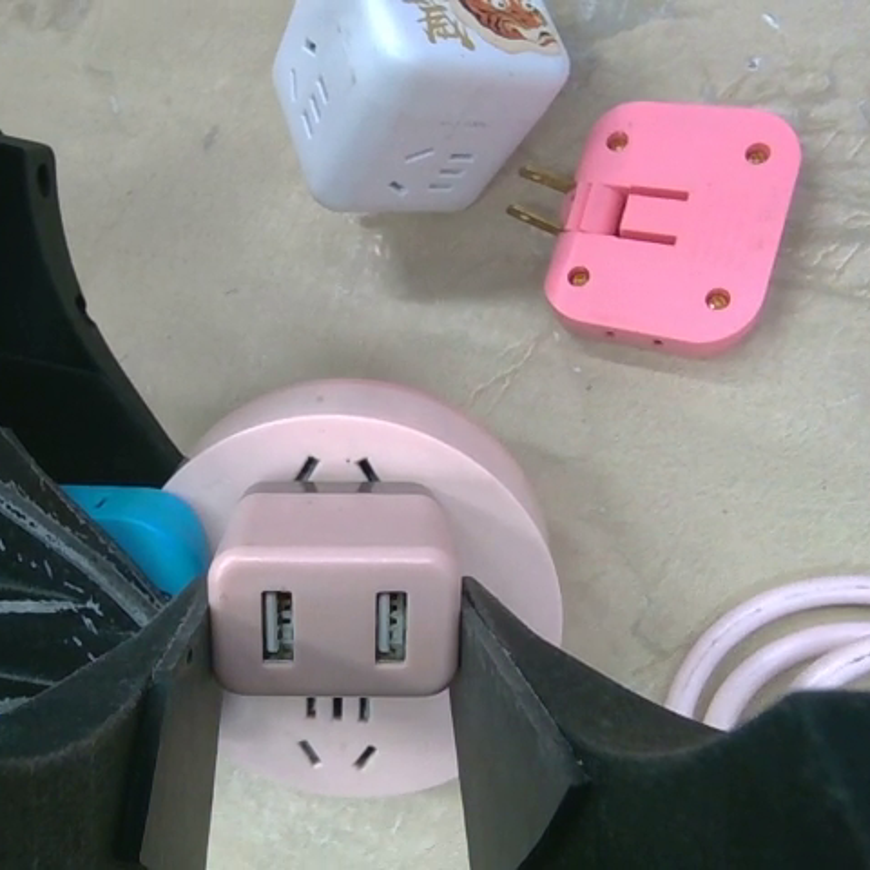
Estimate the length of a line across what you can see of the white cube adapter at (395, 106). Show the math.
Actual size ≈ 7.5 cm
Endpoints: (281, 106), (550, 106)
Apparent size = 550 − 281 = 269 px
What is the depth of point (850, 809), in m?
0.036
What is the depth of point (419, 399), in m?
0.177
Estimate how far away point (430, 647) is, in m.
0.123
